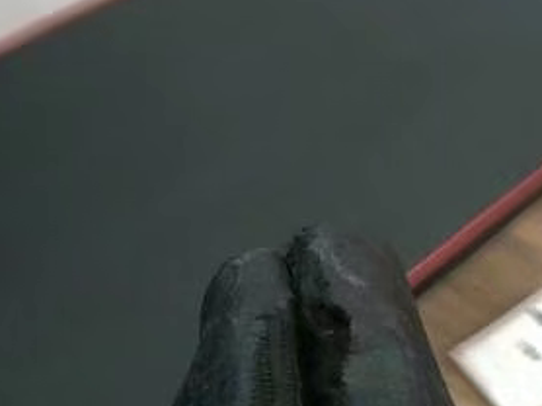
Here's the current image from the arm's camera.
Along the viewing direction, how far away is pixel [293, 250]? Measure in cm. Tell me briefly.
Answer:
Approximately 9.4 centimetres.
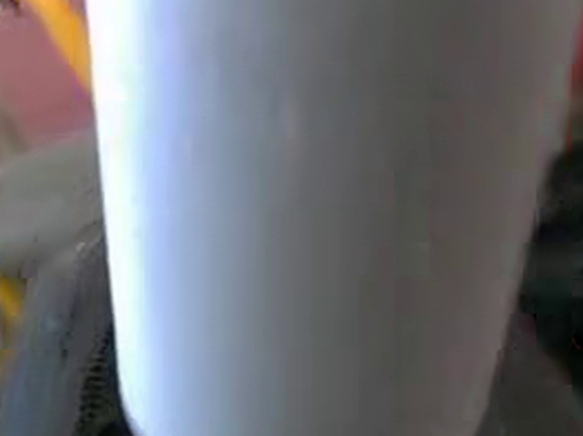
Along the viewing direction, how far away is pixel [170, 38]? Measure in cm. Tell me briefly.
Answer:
Approximately 5.4 centimetres.
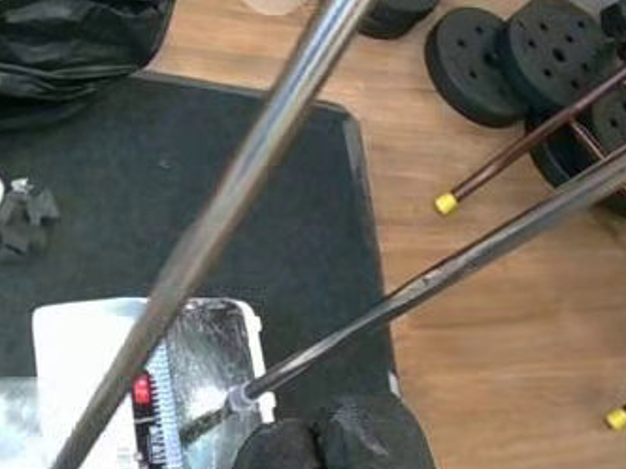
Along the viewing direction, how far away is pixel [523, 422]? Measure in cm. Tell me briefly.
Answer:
Approximately 105.9 centimetres.
